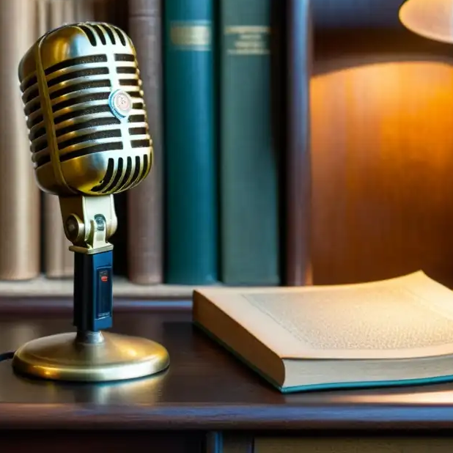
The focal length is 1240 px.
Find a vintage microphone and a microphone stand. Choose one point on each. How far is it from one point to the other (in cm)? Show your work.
Vintage microphone: pixel (84, 184), depth ≈ 85.7 cm
Microphone stand: pixel (91, 310), depth ≈ 88.8 cm
Difference across the image ≈ 9.1 cm
Depth difference = 88.8 − 85.7 = 3.1 cm
Distance = √(difference across the image² + depth difference²) = √(9.1² + 3.1²) = 9.6 cm
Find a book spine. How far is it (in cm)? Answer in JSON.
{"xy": [151, 84], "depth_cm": 108.3}
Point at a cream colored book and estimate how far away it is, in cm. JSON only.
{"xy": [364, 334], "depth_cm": 91.3}
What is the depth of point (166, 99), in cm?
108.5
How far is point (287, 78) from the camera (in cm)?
106.1
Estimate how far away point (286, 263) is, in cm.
107.8
